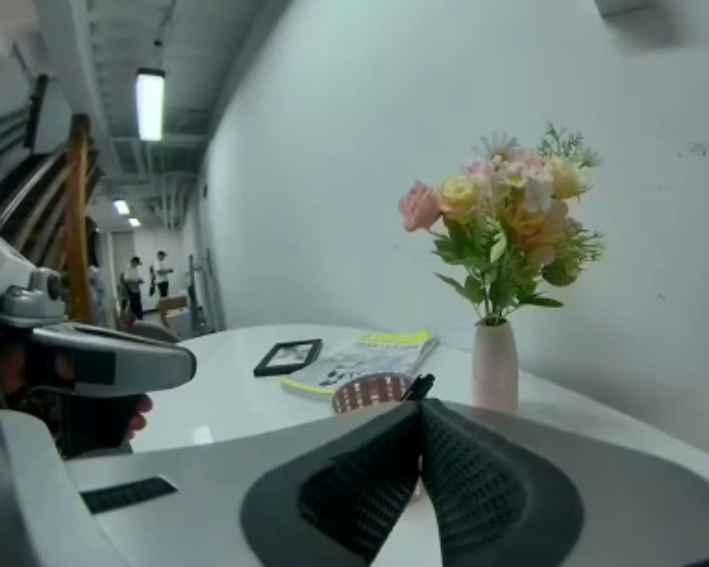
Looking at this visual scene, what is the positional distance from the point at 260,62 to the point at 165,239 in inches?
156.68

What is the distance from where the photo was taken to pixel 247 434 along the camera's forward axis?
0.367 meters

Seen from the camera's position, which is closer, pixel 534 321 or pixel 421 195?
pixel 421 195

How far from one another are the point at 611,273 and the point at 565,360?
0.518 ft

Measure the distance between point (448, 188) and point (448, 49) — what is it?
0.473 metres

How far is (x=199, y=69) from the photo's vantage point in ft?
6.696

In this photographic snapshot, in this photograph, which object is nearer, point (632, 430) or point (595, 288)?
point (632, 430)

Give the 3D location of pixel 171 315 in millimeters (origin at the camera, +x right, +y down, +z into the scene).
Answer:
(-3102, 568, 4530)

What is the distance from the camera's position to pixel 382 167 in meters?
0.649

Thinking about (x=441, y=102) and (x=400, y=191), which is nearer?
(x=441, y=102)

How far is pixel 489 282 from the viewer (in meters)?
0.234

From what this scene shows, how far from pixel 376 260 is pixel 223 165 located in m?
2.184

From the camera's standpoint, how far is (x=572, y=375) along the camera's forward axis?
348 millimetres

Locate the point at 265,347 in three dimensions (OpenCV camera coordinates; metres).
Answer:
(-0.229, 0.163, 0.724)

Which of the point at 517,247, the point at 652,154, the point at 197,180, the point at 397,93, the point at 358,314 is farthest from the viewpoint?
the point at 197,180

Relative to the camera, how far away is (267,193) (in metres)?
1.359

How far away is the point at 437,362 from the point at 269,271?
3.736 ft

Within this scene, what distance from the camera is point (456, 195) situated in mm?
194

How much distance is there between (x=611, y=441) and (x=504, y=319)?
0.195 metres

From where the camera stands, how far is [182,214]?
4.382 m

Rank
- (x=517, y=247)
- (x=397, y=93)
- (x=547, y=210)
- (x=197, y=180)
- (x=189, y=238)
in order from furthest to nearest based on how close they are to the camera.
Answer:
(x=189, y=238) → (x=197, y=180) → (x=397, y=93) → (x=517, y=247) → (x=547, y=210)

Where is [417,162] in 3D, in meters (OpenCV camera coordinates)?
(0.128, -0.260, 0.555)

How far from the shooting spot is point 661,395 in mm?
234
